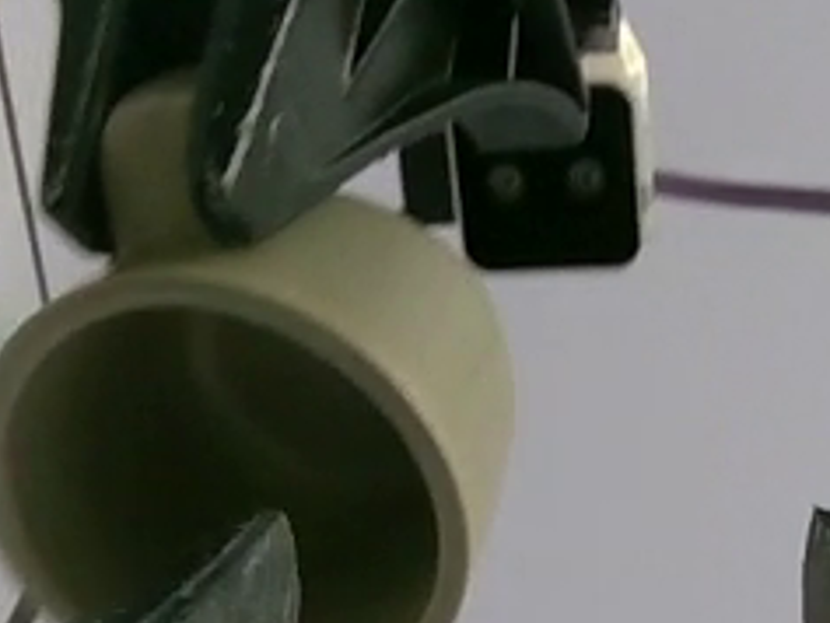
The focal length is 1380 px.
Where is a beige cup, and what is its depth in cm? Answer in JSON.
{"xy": [267, 435], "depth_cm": 21.0}
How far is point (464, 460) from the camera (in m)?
0.18
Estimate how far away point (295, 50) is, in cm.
16.6
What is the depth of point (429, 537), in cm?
19.5
